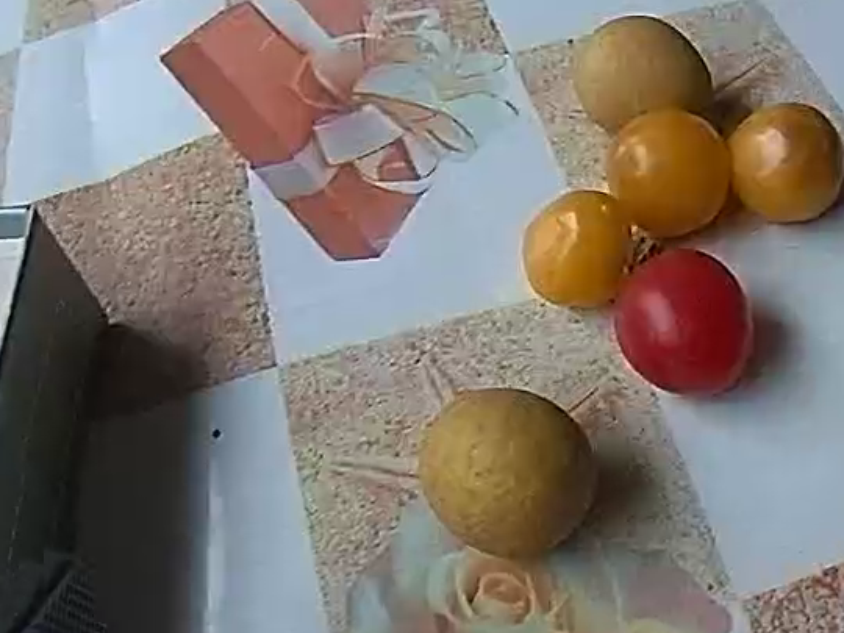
If the image were spun half a turn in its own plane, would the red tomato seen at column 682, row 311 lie to the right or left of the yellow-green fruit seen at column 508, row 474?

left

If you slide a card upward over the picture from the bottom, which of the yellow-green fruit seen at column 508, row 474 or the red tomato seen at column 682, row 311 disappears later?

the red tomato

In a y-up frame laid over the photo, is the y component of the offset vector from the yellow-green fruit seen at column 508, row 474 toward the red tomato seen at column 682, row 311 negative or positive?

positive

To slide the yellow-green fruit seen at column 508, row 474 horizontally in the image until it touches the red tomato seen at column 682, row 311, which way does the yellow-green fruit seen at column 508, row 474 move, left or right?

right

